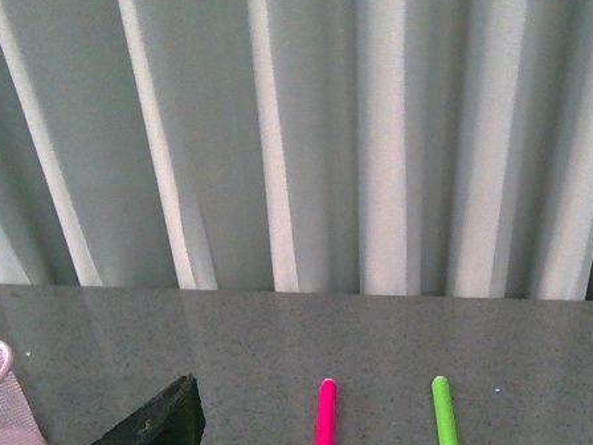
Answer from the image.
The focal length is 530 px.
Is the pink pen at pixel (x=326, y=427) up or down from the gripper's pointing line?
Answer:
down
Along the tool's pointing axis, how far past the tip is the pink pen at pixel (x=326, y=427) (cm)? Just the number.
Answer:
24.5
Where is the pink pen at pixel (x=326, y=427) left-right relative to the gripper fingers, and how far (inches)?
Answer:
1.7 to the left
